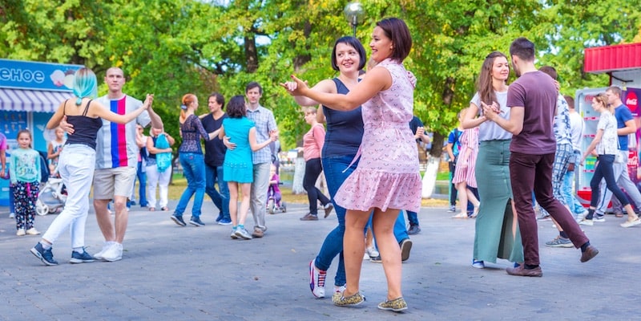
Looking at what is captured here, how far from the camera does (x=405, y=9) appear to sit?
850 inches

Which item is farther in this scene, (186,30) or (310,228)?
(186,30)

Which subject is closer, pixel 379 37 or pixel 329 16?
pixel 379 37

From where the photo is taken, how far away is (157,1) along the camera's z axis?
102ft

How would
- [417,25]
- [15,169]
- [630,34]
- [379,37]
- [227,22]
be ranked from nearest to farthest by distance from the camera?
[379,37] → [15,169] → [417,25] → [227,22] → [630,34]

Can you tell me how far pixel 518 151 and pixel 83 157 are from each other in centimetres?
413

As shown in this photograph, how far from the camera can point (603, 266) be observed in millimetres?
7953

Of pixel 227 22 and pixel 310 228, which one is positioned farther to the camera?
pixel 227 22

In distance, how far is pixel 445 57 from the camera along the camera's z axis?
22.3m

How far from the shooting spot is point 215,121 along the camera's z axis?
12.5 m

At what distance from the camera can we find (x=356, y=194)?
5.54 meters

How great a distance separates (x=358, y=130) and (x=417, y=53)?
54.1 feet

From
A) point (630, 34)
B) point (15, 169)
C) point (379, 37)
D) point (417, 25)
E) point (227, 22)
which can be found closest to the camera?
point (379, 37)

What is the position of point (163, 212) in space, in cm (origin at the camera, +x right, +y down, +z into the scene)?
(-301, 99, 1616)

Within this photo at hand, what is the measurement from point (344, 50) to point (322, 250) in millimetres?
1484

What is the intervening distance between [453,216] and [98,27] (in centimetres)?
1643

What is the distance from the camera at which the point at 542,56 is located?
24.2 m

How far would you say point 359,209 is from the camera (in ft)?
18.1

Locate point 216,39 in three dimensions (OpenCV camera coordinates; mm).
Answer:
(-3607, -4192, 29234)

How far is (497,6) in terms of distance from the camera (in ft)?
73.9

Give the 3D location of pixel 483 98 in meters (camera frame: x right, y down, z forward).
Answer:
(1.48, -0.56, 7.61)

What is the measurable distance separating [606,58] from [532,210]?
10.8 m

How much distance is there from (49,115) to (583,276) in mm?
16730
